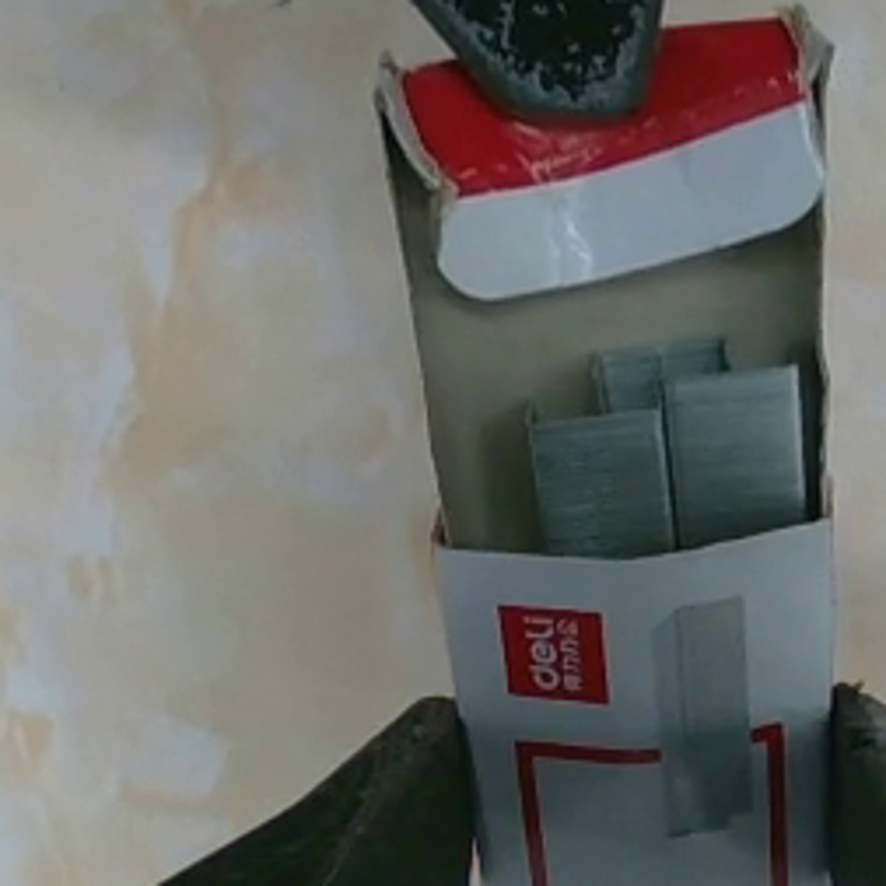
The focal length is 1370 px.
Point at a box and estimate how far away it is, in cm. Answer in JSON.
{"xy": [646, 695], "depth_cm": 12.7}
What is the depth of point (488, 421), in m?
0.124
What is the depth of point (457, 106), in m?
0.111
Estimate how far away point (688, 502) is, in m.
0.125
